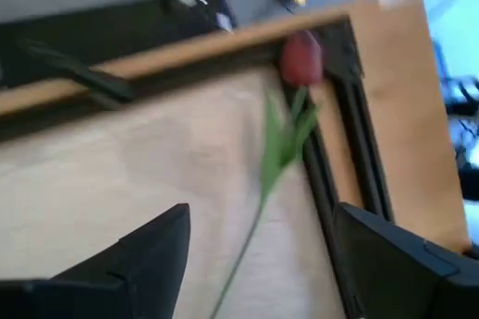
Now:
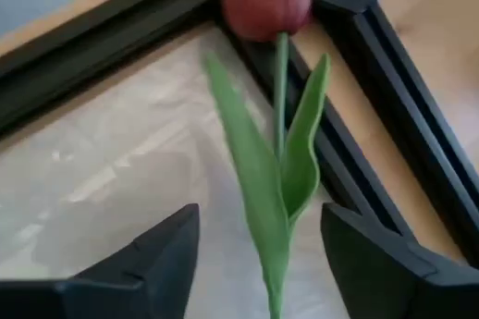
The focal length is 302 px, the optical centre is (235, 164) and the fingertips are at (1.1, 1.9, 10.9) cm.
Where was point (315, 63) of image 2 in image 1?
[318, 101]
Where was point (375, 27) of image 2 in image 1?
[356, 92]
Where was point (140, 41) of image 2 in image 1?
[230, 68]
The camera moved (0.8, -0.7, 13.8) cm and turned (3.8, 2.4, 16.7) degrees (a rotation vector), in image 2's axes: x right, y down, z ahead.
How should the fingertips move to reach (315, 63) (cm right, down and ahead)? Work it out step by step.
Same point in image 1: (318, 101)
Lens distortion: small
With the camera's turn undone = (318, 101) rotated by (-3.8, -2.4, -16.7) degrees = (286, 103)
Shift in y = 103 - 63 = 40 px
Pixels from centre = 103 - 164 = -61 px
Depth = (focal length * move down - pixels from centre * move ahead) / shift = (302 * (-0.7) - (-61) * 13.8) / 40 = (-211.4 - (-841.8)) / 40 = 630.4 / 40 = 15.8 cm
Right of the camera = (x - centre x) * depth / focal length = (315 - 235) * 15.8 / 302 = 4.2 cm
Down from the camera = (y - centre y) * depth / focal length = (63 - 164) * 15.8 / 302 = -5.3 cm
From the fingertips = (right, down, depth) - fingertips = (4.2, -5.3, 15.8) - (1.1, 1.9, 10.9) = (3.1, -7.2, 4.9) cm
Between the fingers? no
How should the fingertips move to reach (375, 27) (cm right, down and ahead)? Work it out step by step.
Same point in image 1: (356, 92)
Lens distortion: small
With the camera's turn undone = (356, 92) rotated by (-3.8, -2.4, -16.7) degrees = (318, 85)
Shift in y = 85 - 27 = 58 px
Pixels from centre = 85 - 164 = -79 px
Depth = (focal length * move down - pixels from centre * move ahead) / shift = (302 * (-0.7) - (-79) * 13.8) / 58 = (-211.4 - (-1090.2)) / 58 = 878.8 / 58 = 15.2 cm
Right of the camera ~ 7.2 cm
Down from the camera ~ -7.0 cm
From the fingertips = (right, down, depth) - fingertips = (7.2, -7.0, 15.2) - (1.1, 1.9, 10.9) = (6.1, -8.9, 4.3) cm
Between the fingers? no
